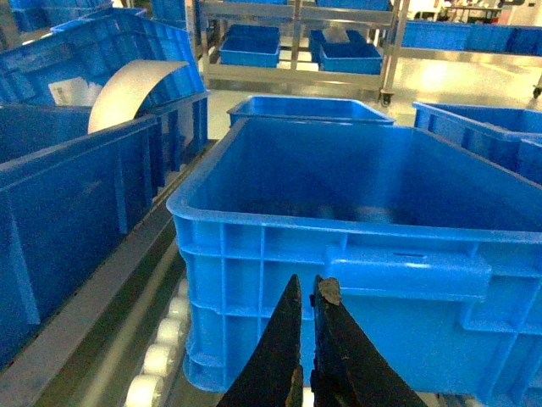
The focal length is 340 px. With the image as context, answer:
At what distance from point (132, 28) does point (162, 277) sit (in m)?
0.445

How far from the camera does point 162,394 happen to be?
293 mm

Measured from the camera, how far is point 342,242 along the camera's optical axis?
212 mm

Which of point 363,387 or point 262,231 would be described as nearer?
point 363,387

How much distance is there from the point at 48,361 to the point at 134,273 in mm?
135

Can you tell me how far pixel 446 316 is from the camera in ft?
0.790

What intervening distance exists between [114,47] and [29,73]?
0.528 feet

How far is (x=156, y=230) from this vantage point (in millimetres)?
492

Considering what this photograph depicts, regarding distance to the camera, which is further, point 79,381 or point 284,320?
point 79,381

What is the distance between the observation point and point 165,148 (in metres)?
0.683

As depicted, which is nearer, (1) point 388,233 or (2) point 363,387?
(2) point 363,387

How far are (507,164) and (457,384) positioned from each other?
0.456m

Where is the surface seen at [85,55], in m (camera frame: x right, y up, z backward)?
(-0.333, 0.267, -0.581)

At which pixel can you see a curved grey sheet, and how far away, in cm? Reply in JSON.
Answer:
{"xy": [128, 89], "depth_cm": 53.0}

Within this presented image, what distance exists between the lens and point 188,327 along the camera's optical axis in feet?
1.205

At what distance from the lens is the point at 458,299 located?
0.213 m

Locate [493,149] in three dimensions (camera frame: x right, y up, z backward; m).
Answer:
(0.388, 0.111, -0.613)

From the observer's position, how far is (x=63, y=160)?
33.3 centimetres
